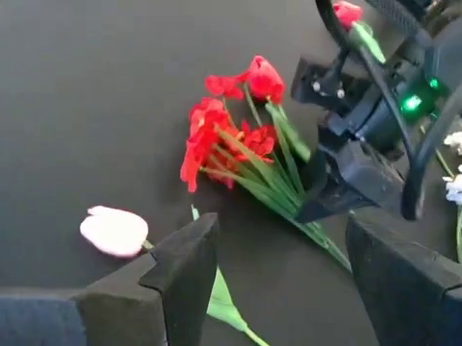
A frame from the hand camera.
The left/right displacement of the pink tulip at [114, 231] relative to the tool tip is 11.6 cm left.
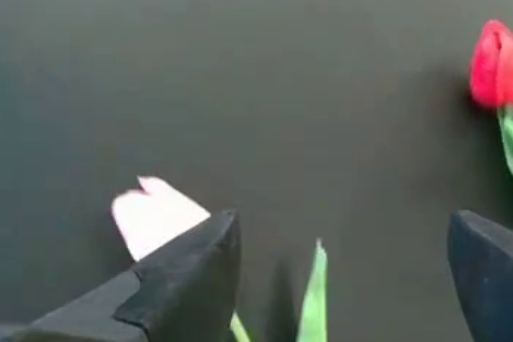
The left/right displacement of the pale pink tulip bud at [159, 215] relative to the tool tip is 6.6 cm left.
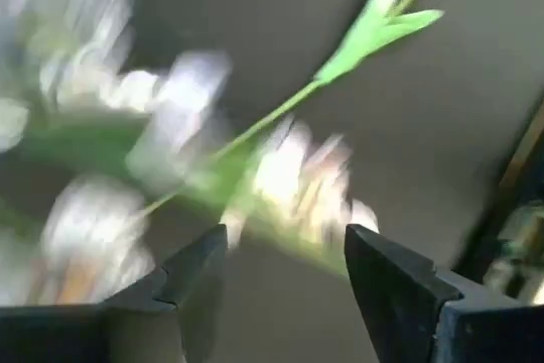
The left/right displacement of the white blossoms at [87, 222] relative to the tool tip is 13.1 cm left.
